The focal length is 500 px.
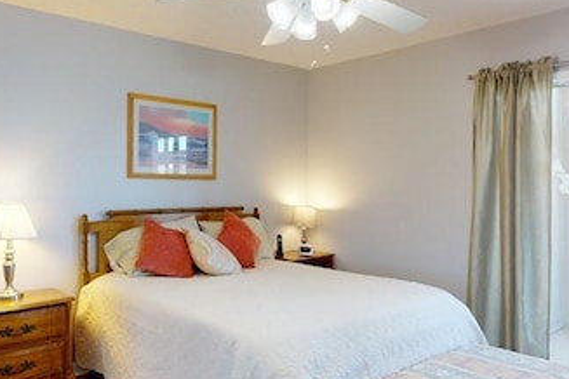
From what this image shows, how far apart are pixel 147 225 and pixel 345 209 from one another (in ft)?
5.87

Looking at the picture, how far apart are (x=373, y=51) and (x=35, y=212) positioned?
283cm

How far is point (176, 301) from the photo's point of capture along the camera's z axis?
2.82m

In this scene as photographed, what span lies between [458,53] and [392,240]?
1.61 metres

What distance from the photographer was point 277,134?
477 centimetres

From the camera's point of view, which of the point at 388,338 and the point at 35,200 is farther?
the point at 35,200

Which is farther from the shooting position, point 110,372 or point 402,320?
point 110,372

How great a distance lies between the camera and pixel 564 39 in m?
3.04

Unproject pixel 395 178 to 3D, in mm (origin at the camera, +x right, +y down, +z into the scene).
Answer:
(953, -97, 4134)

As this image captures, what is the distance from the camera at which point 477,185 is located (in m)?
3.42

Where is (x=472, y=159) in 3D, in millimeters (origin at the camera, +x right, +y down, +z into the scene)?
(1391, -225, 3532)

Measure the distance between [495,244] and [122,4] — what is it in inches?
117

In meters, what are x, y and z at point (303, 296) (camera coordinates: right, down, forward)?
(0.12, 0.59, 2.81)

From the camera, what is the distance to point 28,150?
355cm

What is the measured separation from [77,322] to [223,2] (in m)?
2.32

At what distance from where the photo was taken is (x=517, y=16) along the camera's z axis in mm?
3234

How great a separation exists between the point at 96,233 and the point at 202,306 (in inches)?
57.3

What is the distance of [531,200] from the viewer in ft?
10.3

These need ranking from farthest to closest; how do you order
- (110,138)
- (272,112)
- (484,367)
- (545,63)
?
(272,112) → (110,138) → (545,63) → (484,367)

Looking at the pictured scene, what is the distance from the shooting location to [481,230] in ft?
11.2

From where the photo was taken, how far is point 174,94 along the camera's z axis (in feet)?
13.6

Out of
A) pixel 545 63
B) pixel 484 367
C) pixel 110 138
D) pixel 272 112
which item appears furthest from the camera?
pixel 272 112

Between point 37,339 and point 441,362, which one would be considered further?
point 37,339
